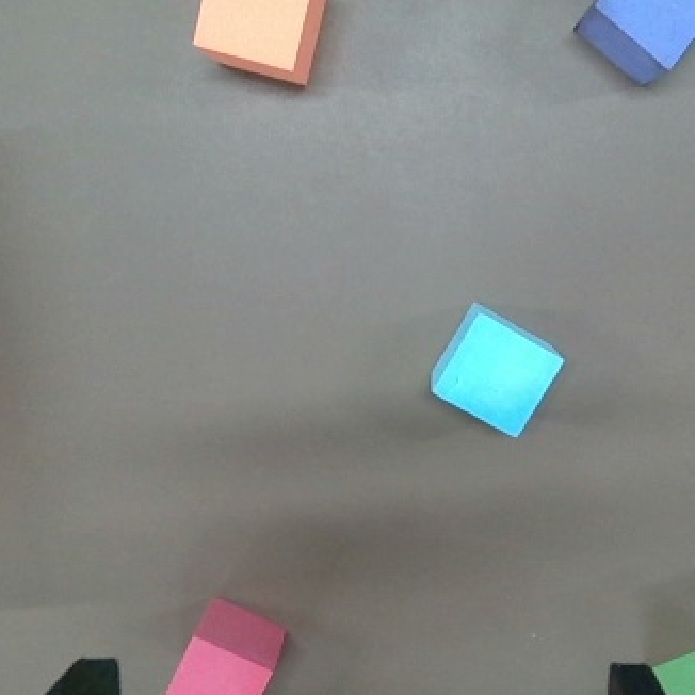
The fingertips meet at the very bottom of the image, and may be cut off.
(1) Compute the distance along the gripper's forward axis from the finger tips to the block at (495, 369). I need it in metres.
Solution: 0.351 metres
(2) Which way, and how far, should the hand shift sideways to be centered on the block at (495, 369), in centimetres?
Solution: right by 5.6 centimetres
